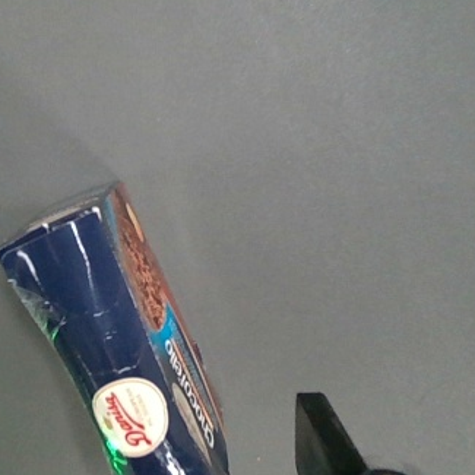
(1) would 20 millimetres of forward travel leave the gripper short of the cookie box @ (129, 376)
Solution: Yes
